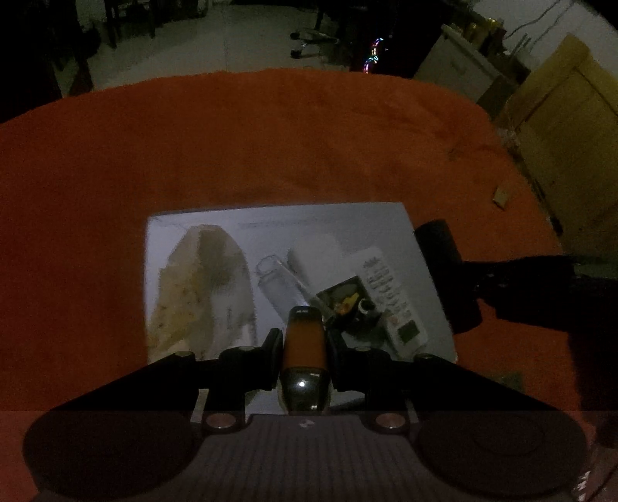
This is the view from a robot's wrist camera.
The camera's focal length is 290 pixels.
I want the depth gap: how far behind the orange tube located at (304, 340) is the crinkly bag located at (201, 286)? 10.4 centimeters
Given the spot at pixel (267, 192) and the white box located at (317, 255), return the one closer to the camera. The white box located at (317, 255)
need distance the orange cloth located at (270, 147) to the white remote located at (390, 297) 29.5 centimeters
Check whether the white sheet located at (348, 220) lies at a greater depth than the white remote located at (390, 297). Yes
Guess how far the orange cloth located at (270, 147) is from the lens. 43.3 centimeters
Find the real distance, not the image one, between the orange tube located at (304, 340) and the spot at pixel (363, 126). 49.3 centimeters
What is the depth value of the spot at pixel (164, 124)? 41.0 centimeters
